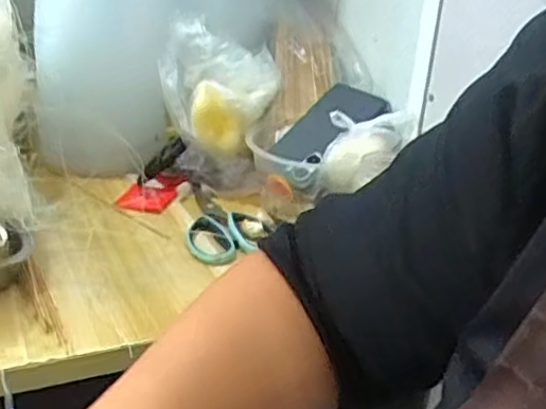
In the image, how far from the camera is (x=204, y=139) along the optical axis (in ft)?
2.73

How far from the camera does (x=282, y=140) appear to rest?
2.588 ft

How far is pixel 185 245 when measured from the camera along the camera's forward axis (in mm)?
735

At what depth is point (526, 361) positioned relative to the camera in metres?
0.24

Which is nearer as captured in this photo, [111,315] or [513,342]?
[513,342]

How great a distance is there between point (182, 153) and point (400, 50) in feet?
0.94

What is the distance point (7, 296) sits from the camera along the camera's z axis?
0.63m

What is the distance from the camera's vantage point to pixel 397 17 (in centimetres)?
80.8

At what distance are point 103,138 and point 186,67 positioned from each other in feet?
0.45

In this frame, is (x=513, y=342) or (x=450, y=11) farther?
(x=450, y=11)

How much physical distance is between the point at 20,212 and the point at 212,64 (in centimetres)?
28.8

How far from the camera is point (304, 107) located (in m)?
0.84

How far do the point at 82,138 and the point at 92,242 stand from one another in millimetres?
166

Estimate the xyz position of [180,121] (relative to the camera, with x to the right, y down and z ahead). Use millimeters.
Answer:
(-113, -102, 832)

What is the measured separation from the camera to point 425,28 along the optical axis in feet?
2.35

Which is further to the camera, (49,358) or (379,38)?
(379,38)

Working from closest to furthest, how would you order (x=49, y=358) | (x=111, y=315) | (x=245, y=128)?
(x=49, y=358)
(x=111, y=315)
(x=245, y=128)

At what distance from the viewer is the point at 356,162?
2.436 ft

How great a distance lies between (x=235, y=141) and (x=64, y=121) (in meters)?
0.21

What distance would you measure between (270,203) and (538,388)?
0.57 meters

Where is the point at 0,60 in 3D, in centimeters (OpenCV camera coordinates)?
(-26.5, -14.0, 64.7)

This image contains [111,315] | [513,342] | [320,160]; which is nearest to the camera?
[513,342]

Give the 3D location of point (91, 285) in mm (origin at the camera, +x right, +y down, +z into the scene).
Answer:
(-177, 79, 656)
